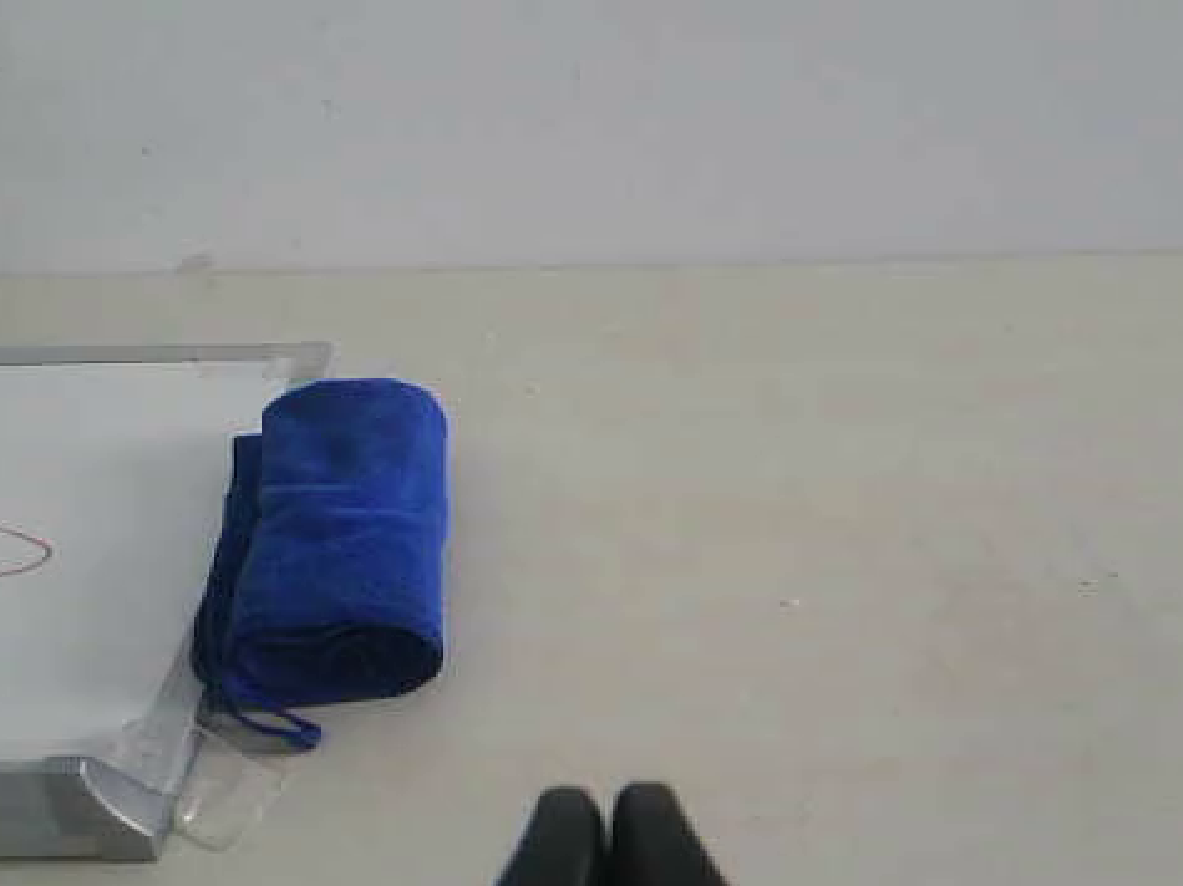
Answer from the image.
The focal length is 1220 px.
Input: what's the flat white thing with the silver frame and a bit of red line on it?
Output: it looks like a whiteboard.
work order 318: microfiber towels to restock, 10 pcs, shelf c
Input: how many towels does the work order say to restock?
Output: it says to restock 10 pcs.
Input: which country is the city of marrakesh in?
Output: marrakesh is in morocco.
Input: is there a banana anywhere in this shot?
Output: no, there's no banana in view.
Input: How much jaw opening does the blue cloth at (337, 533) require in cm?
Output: Somewhere near 7.9 cm.
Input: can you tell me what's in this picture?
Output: a rolled-up blue cloth rests against the edge of a silver-framed whiteboard on a pale surface, with two dark gripper fingertips at the bottom.
